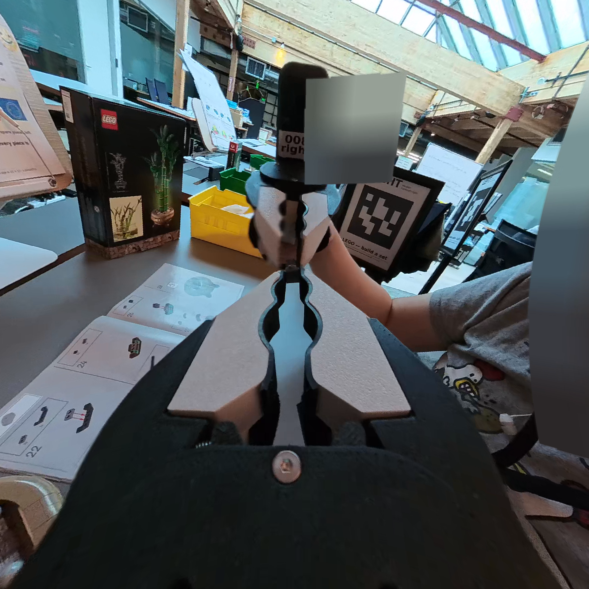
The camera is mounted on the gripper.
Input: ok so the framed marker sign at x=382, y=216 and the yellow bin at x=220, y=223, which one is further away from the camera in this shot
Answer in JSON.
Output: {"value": "framed marker sign"}
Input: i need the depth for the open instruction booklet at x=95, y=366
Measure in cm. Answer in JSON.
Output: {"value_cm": 30.4}
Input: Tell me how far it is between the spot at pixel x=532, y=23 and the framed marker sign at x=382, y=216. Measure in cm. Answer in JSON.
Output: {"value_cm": 732.7}
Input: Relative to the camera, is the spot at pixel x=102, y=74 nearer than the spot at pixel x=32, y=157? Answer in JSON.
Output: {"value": false}
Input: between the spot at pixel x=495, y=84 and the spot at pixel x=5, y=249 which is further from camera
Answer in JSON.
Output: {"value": "spot at pixel x=495, y=84"}
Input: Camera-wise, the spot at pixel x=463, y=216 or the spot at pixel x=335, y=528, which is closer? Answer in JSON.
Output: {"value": "spot at pixel x=335, y=528"}
